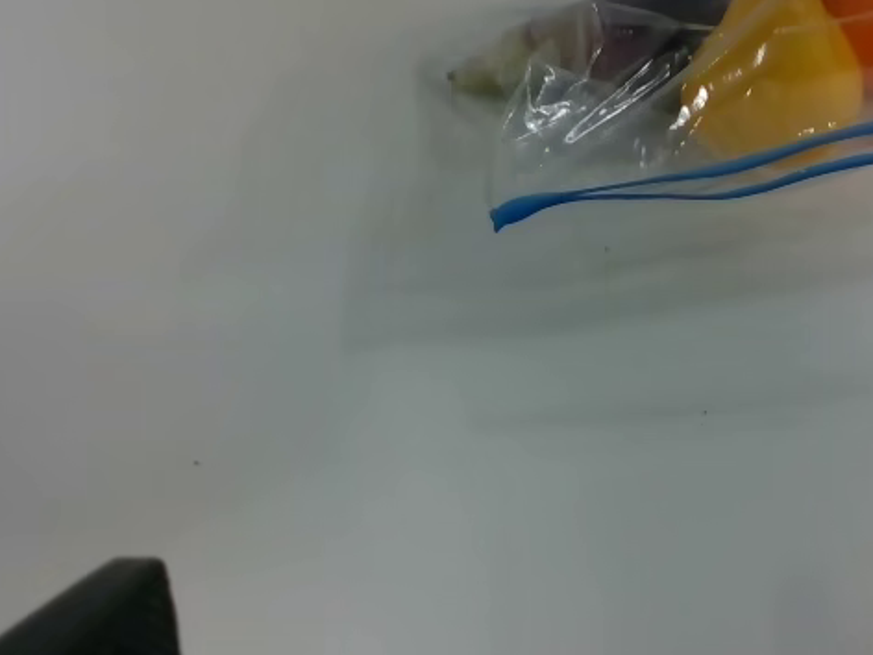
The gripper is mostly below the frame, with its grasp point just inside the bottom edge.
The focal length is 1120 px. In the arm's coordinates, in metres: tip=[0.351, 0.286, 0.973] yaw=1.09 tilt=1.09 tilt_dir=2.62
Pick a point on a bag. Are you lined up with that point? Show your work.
Bag: at (598, 63)
Going straight down, the gripper lands: below the image
Offset right in the image ≈ 0.027 m
Offset up in the image ≈ 0.376 m
Image right, in the arm's axes = (cos(yaw), sin(yaw)) = (cos(1.09), sin(1.09)) = (0.462, 0.887)
Image up, in the arm's axes = (-sin(yaw), cos(yaw)) = (-0.887, 0.462)
Move = offset right × image right + offset up × image up = 0.027 × (0.462, 0.887) + 0.376 × (-0.887, 0.462) = (-0.321, 0.198) m
New position = tip + move = (0.351, 0.286) + (-0.321, 0.198) = (0.030, 0.484) m
Length of the move = √((-0.321)² + 0.198²) = 0.377 m
Lined up (within 0.02 m)? 0.377 ≥ 0.02, so no
